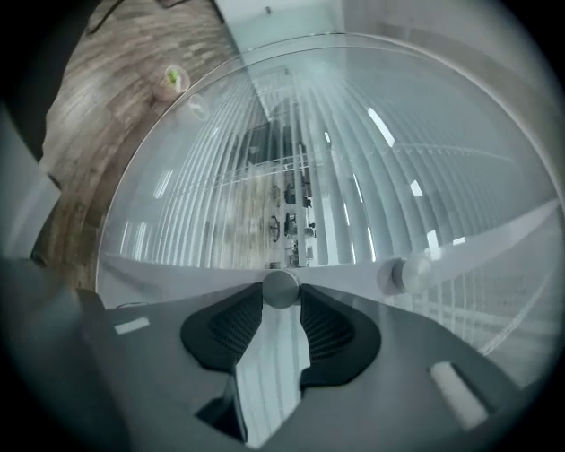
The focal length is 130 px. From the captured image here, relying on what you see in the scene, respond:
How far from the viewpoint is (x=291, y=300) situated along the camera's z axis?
0.10 meters

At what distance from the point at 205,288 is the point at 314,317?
0.398ft

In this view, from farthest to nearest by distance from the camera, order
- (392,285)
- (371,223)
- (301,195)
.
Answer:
(301,195) → (371,223) → (392,285)

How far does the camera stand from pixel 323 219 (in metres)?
0.15

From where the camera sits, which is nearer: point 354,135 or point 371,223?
point 371,223

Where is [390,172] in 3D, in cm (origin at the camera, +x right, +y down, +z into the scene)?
(14.1, -6.9, 14.1)

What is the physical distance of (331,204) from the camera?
156 millimetres

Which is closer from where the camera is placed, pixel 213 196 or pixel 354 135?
pixel 354 135

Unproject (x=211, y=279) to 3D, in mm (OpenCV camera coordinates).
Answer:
(-81, 61, 139)

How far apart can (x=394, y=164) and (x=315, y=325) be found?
208 millimetres

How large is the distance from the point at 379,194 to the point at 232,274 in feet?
0.63

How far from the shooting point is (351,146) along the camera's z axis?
0.565 ft

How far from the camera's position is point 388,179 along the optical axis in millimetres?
139

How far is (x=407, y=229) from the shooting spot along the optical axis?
0.11 meters

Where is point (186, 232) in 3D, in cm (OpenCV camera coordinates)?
(-18.1, 1.3, 22.4)

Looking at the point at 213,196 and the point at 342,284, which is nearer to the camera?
the point at 342,284

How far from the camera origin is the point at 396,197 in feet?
0.42

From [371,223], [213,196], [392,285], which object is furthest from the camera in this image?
[213,196]

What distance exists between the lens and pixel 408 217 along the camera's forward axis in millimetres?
117

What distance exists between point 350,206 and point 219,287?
171mm

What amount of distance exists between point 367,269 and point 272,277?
0.265 feet

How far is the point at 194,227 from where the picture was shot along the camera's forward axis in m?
0.22

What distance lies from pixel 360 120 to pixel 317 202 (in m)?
0.18
